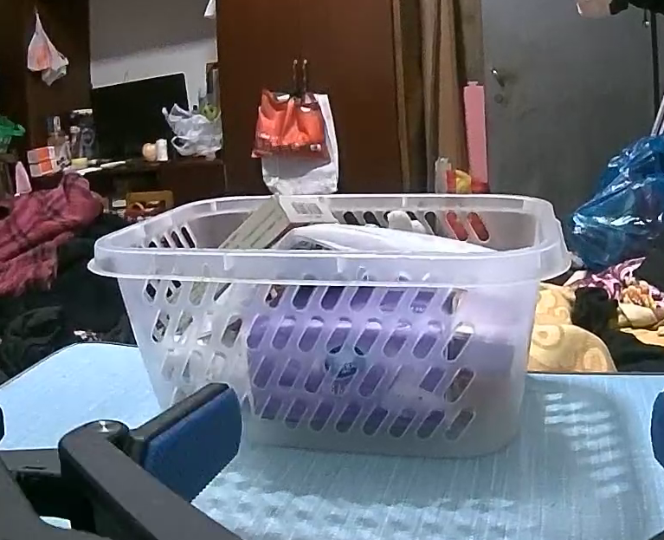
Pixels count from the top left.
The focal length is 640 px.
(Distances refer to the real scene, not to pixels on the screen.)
What's the straight distance from the point at [262, 90] over to the point at [246, 3]?
=> 0.38 m
distance the point at [514, 472] and the point at [429, 72]
=> 2.54 m
Does the point at [510, 453] sit beyond the 0.59 m mark from the camera?
=> no
is the camera less than 2 m away from the point at [144, 12]
=> no
The point at [555, 16] and the point at [144, 12]: distance?
=> 2.07 m
If I'm looking through this camera, how far away is the point at [555, 16]?
=> 2.48 m
From this vantage point, how far off is the point at [514, 472]?
=> 0.34 m
